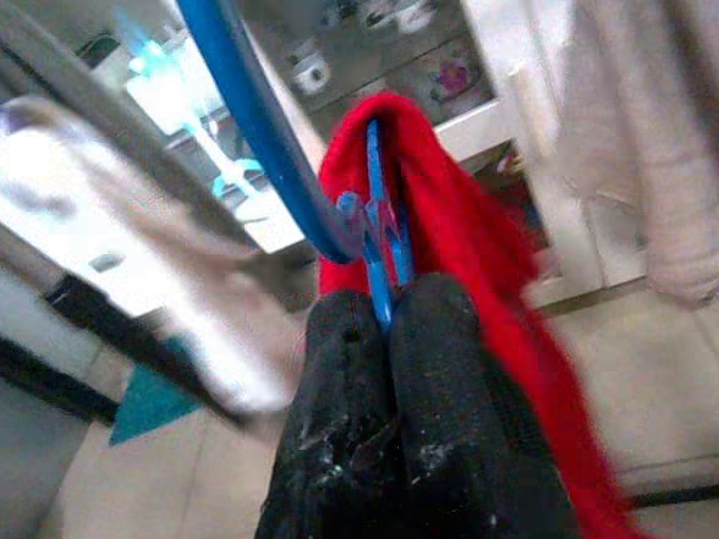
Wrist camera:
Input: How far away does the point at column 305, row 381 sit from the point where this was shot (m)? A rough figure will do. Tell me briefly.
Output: Depth: 0.07 m.
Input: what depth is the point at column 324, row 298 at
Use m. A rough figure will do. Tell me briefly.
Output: 0.09 m, roughly.
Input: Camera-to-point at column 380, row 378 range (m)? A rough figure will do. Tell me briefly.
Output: 0.07 m.
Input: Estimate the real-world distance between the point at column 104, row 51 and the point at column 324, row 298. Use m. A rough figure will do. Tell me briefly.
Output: About 1.04 m apart.
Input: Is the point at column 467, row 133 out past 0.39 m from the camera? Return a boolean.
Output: true
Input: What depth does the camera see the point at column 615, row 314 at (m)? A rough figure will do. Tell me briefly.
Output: Maybe 0.87 m.
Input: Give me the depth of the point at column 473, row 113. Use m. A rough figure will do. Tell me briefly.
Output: About 0.65 m from the camera.
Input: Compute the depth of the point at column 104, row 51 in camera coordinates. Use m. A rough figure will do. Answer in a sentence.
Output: Its depth is about 0.92 m.
